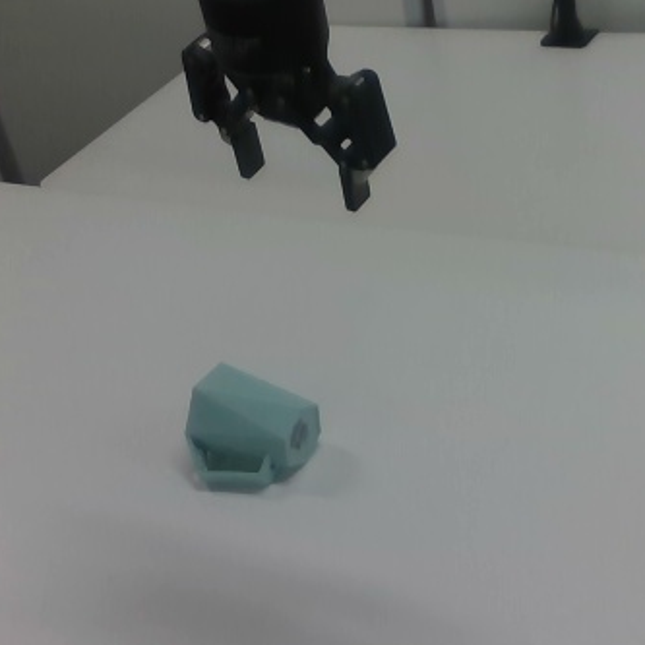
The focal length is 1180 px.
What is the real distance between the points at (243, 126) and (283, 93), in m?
0.084
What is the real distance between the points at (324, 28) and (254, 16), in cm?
5.2
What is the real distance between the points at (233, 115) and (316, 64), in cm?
8.6
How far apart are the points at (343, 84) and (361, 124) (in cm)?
2.8
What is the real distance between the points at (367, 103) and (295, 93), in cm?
4.9
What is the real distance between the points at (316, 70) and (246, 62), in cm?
4.4
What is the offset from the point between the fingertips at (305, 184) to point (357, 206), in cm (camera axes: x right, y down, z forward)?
3.7, 1.7, -2.9
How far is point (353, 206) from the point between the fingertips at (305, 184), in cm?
5.1
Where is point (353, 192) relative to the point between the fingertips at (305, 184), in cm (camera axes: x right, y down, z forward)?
3.5, 0.9, -3.8
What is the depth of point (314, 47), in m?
0.714
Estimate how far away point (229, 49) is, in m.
0.705
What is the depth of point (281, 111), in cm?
75.8
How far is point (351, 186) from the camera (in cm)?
77.2
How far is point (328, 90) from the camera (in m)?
0.731
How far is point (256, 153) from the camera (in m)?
0.830
